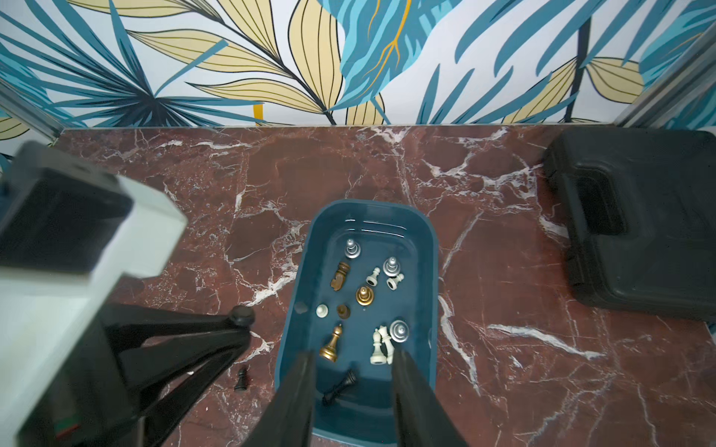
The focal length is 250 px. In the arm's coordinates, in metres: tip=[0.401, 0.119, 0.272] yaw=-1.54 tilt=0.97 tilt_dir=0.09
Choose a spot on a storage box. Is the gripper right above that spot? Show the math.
Storage box: at (291, 328)
Where the gripper would land: (368, 368)
Error right in the image ~ -0.087 m
Error up in the image ~ 0.036 m
Image right, in the arm's axes = (cos(yaw), sin(yaw)) = (cos(-1.54), sin(-1.54)) = (0.031, -1.000)
Image up, in the arm's axes = (-sin(yaw), cos(yaw)) = (1.000, 0.031)
Move = error right * image right + error up * image up = -0.087 * (0.031, -1.000) + 0.036 * (1.000, 0.031) = (0.033, 0.088) m
Goal = tip + move = (0.401, 0.119) + (0.033, 0.088) = (0.434, 0.207) m
Length of the move = sqrt(0.033**2 + 0.088**2) = 0.094 m
Lined up (within 0.02 m)? 0.094 >= 0.02, so no
